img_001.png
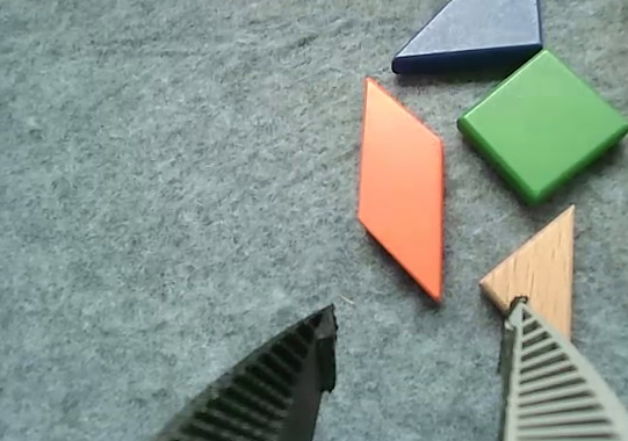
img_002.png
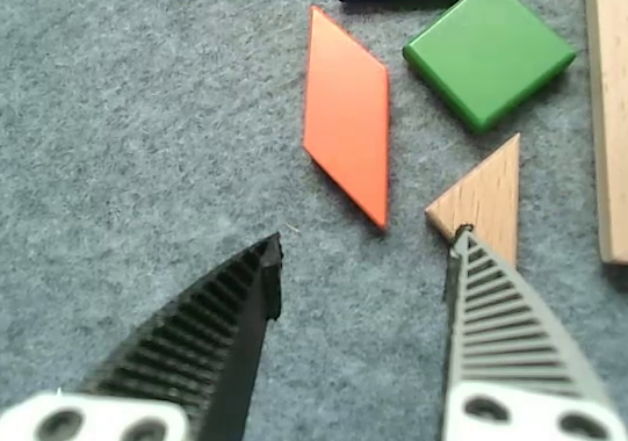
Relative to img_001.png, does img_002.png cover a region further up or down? down
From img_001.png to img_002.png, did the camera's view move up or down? down
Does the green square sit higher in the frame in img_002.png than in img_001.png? yes
